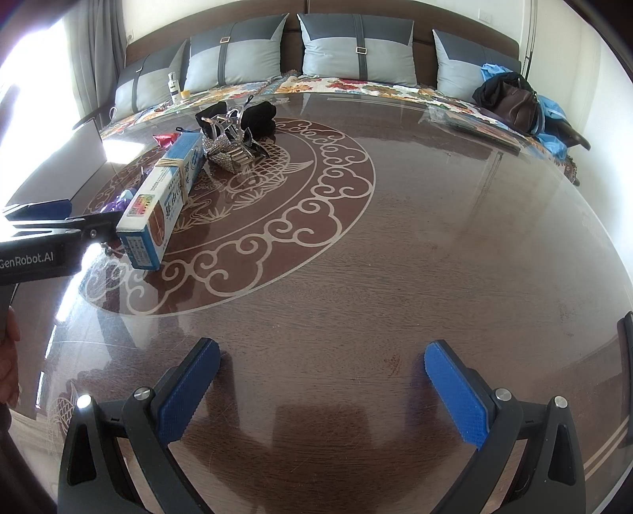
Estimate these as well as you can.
Input: Is pixel (167, 272) nearer to the camera than pixel (480, 175), or the other way round? Answer in a sentence.
Output: For pixel (480, 175) versus pixel (167, 272), closer to the camera is pixel (167, 272).
Input: Which is closer to where the photo was taken from, pixel (112, 252) or pixel (341, 387)? Answer in a sentence.
Output: Pixel (112, 252) and pixel (341, 387) differ in depth, and the closer of them is pixel (341, 387).
Input: Depth reading at pixel (348, 465)? [centimeters] Answer in a sentence.
Output: Pixel (348, 465) appears at a camera distance of 8.1 cm.
Input: how far between pixel (341, 387) and pixel (348, 465)
[centimeters] Answer in a sentence.
Output: The estimated distance from pixel (348, 465) to pixel (341, 387) is 3.8 cm.
Input: What's the depth of pixel (488, 263) in this frame? [centimeters] Answer in a sentence.
Output: The camera depth at pixel (488, 263) is 14.7 cm.
Input: How far off is pixel (366, 278) from whoever took this picture? [centimeters] Answer in a sentence.
Output: From the lens, pixel (366, 278) is about 14.0 cm away.
